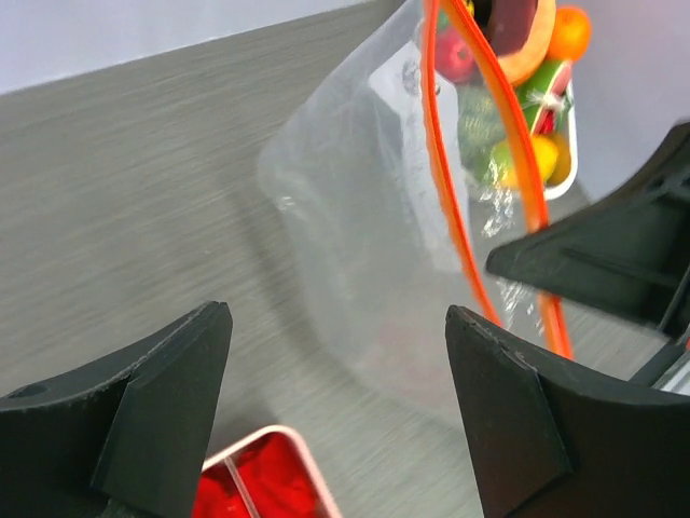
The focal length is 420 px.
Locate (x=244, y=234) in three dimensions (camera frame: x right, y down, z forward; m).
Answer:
(-0.122, -0.032, 0.509)

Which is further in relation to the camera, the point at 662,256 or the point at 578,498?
the point at 662,256

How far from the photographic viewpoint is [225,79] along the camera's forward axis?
56.2cm

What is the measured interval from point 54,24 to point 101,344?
34.0 cm

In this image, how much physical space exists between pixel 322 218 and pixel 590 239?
0.377m

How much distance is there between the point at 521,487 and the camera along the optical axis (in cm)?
8.8

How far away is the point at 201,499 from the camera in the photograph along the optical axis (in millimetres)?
359

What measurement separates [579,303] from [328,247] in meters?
0.359

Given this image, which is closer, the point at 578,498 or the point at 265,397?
the point at 578,498

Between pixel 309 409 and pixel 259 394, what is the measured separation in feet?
0.195

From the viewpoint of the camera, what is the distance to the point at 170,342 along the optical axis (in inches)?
4.13

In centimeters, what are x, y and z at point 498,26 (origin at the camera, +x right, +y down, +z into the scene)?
(19.6, -30.2, 53.8)

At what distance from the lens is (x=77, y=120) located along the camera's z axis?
1.615 feet

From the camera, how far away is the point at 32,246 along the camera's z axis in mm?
441

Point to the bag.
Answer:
(367, 237)

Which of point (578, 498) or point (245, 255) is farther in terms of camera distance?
point (245, 255)

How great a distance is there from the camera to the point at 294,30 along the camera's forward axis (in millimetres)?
616

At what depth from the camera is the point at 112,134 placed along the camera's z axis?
1.637 feet
